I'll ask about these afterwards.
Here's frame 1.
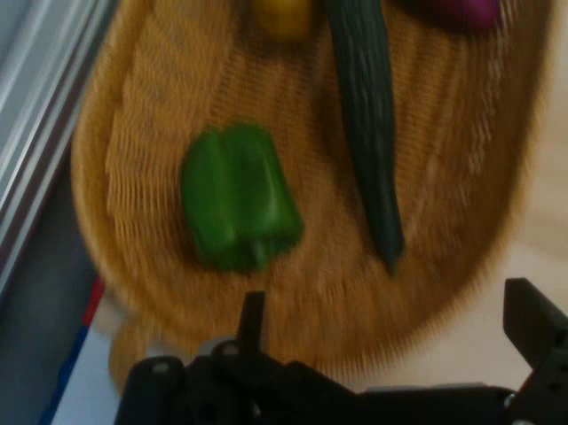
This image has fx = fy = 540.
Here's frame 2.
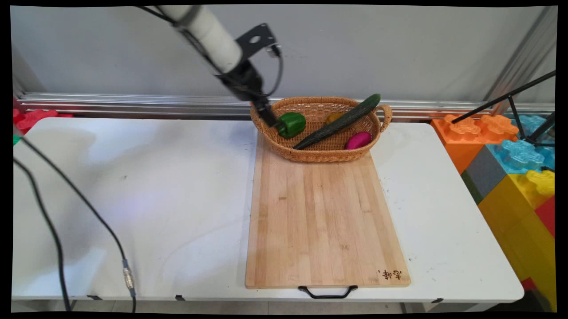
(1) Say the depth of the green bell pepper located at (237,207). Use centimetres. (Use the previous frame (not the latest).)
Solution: 31.8
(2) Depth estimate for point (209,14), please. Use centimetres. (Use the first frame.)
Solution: 39.3
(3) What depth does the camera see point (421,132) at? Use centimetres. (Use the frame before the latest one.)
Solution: 36.2
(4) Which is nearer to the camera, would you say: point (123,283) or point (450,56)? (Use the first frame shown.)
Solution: point (123,283)
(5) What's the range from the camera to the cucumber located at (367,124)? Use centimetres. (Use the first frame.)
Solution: 32.7
